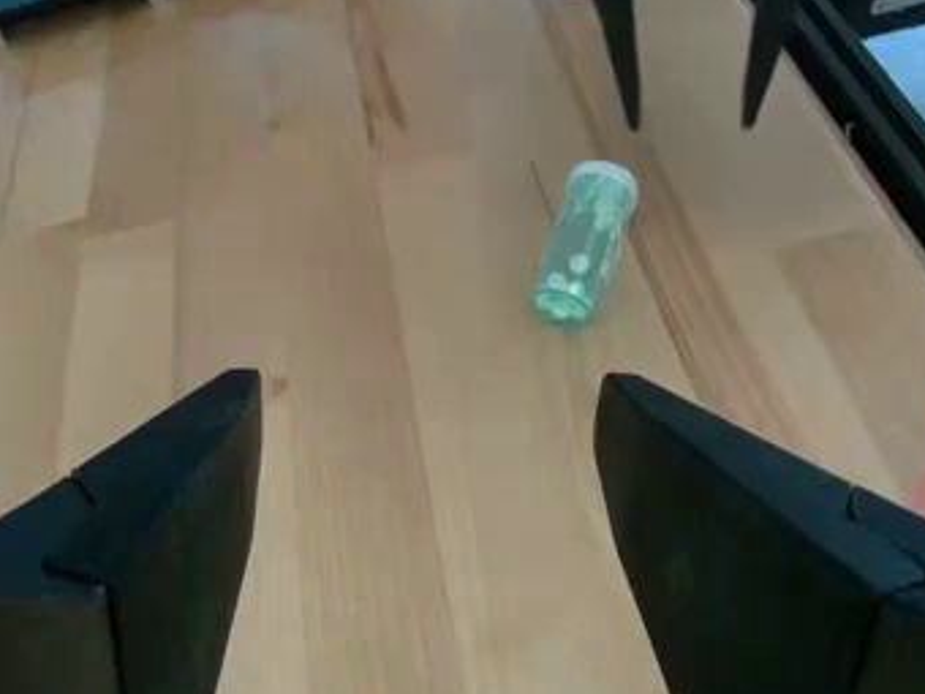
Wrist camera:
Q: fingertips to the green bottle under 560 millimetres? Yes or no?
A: yes
